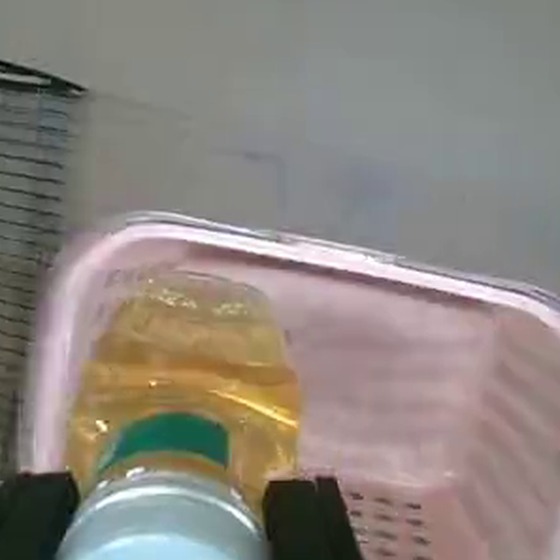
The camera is 0.540 m above the table.
